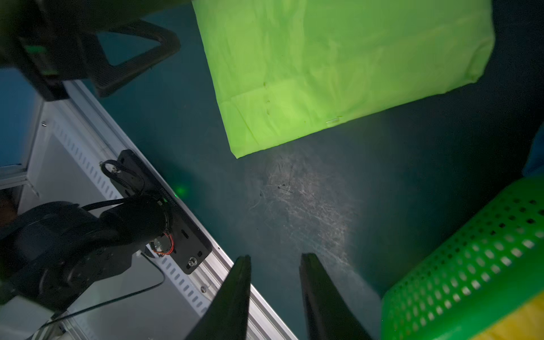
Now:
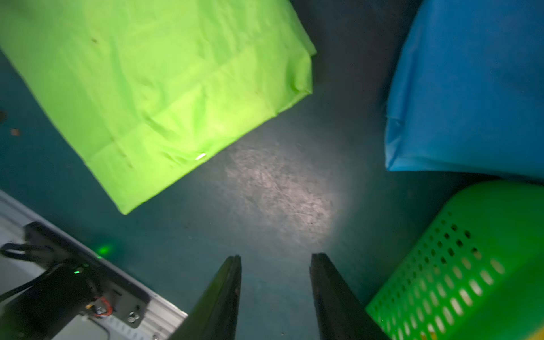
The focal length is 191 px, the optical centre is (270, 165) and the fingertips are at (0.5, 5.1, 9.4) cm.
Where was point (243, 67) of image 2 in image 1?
[431, 42]
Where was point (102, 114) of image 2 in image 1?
[265, 59]
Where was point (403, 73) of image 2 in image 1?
out of view
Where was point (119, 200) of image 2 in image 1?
[239, 142]
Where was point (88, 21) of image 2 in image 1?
out of view
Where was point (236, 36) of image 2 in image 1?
[434, 14]
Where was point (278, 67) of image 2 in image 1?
[469, 47]
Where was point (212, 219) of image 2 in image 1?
[311, 185]
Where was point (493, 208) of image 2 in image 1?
out of view
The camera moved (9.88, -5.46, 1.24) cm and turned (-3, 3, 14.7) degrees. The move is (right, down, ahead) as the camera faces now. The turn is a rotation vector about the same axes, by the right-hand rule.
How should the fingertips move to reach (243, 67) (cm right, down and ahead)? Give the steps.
Same point in image 1: (431, 42)
Lens distortion: small
Without the rotation = (431, 42) rotated by (3, -3, -14.7) degrees = (384, -4)
Shift in x = 384 − 243 = 141 px
Pixels from centre = 384 − 270 = 114 px
Depth = (focal length × move right − pixels from centre × move ahead) / shift = (191 × 9.88 − 114 × 1.24) / 141 = (1887.08 − 141.36) / 141 = 1745.72 / 141 = 12.4 cm
Right of the camera ≈ -1.8 cm
Down from the camera ≈ -5.9 cm
From the fingertips = (right, down, depth) − fingertips = (-1.8, -5.9, 12.4) − (0.5, 5.1, 9.4) = (-2.3, -11.0, 3.0) cm
Would the fingertips close on that exact spot? no
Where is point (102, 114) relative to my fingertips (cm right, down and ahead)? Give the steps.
Same point in image 1: (265, 59)
Lens distortion: small
Without the rotation = (265, 59) rotated by (3, -3, -14.7) degrees = (226, 51)
Shift in x = 226 − 102 = 124 px
Pixels from centre = 226 − 270 = -44 px
Depth = (focal length × move right − pixels from centre × move ahead) / shift = (191 × 9.88 − (-44) × 1.24) / 124 = (1887.08 − (-54.56)) / 124 = 1941.64 / 124 = 15.7 cm
Right of the camera ≈ -13.9 cm
Down from the camera ≈ -3.9 cm
From the fingertips = (right, down, depth) − fingertips = (-13.9, -3.9, 15.7) − (0.5, 5.1, 9.4) = (-14.4, -9.0, 6.3) cm
Would the fingertips close on that exact spot? no
